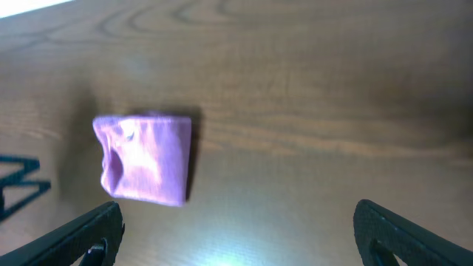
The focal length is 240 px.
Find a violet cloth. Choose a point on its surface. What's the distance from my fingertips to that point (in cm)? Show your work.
Where the fingertips would meet: pixel (233, 220), depth ≈ 9.5 cm
Violet cloth: pixel (145, 140), depth ≈ 31.8 cm
Ahead = object depth − fingertip depth = 31.8 − 9.5 = 22.3 cm
Right of the fingertips ≈ -11.8 cm
Down from the fingertips ≈ -2.3 cm
Distance = √(ahead² + right² + down²) = √(22.3² + (-11.8)² + (-2.3)²) = 25.3 cm
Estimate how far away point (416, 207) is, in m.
0.239
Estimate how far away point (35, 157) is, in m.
0.469
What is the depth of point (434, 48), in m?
0.271
